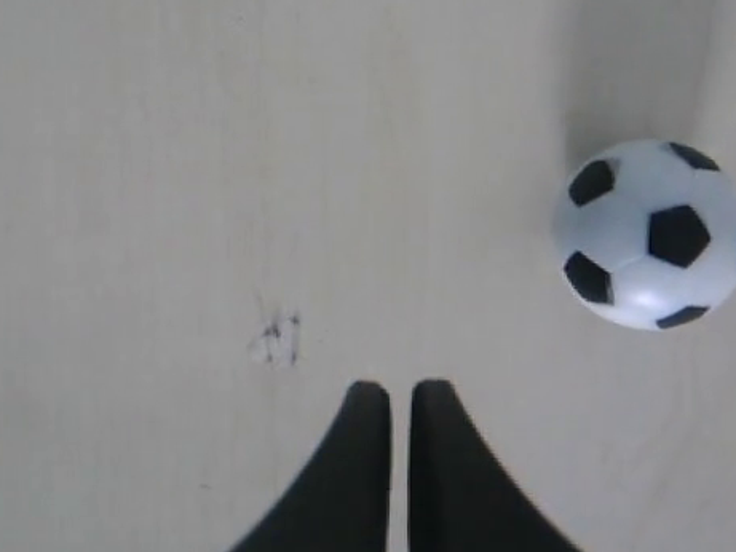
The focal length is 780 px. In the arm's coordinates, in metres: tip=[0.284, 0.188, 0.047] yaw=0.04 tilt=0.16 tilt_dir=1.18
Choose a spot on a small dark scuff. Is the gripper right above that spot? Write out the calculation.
Small dark scuff: at (276, 339)
Where the gripper would land: (388, 327)
Offset right in the image ≈ -0.024 m
Offset up in the image ≈ -0.002 m
Image right, in the arm's axes = (cos(yaw), sin(yaw)) = (cos(0.04), sin(0.04)) = (0.999, 0.040)
Image up, in the arm's axes = (-sin(yaw), cos(yaw)) = (-0.040, 0.999)
Move = offset right × image right + offset up × image up = -0.024 × (0.999, 0.040) + (-0.002) × (-0.040, 0.999) = (-0.024, -0.003) m
Target = tip + move = (0.284, 0.188) + (-0.024, -0.003) = (0.260, 0.185) m
Distance to move = √((-0.024)² + (-0.003)²) = 0.024 m
Lined up (within 0.02 m)? 0.024 ≥ 0.02, so no
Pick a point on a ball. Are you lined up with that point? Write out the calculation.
Ball: at (652, 235)
Where the gripper would land: (388, 327)
Offset right in the image ≈ 0.042 m
Offset up in the image ≈ 0.029 m
Image right, in the arm's axes = (cos(yaw), sin(yaw)) = (cos(0.04), sin(0.04)) = (0.999, 0.040)
Image up, in the arm's axes = (-sin(yaw), cos(yaw)) = (-0.040, 0.999)
Move = offset right × image right + offset up × image up = 0.042 × (0.999, 0.040) + 0.029 × (-0.040, 0.999) = (0.041, 0.031) m
Target = tip + move = (0.284, 0.188) + (0.041, 0.031) = (0.325, 0.219) m
Distance to move = √(0.041² + 0.031²) = 0.051 m
Lined up (within 0.02 m)? 0.051 ≥ 0.02, so no
